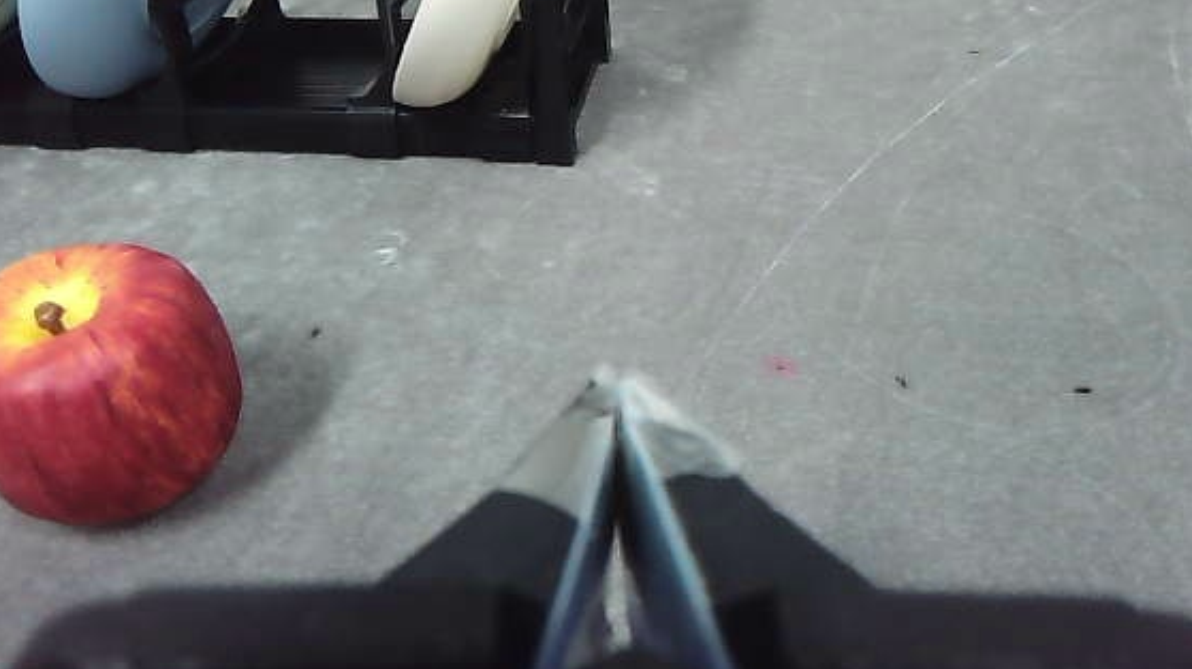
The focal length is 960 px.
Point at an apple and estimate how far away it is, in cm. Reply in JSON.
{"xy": [86, 366], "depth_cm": 23.2}
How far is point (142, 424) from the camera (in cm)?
24.0
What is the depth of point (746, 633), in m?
0.07
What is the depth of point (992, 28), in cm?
50.5
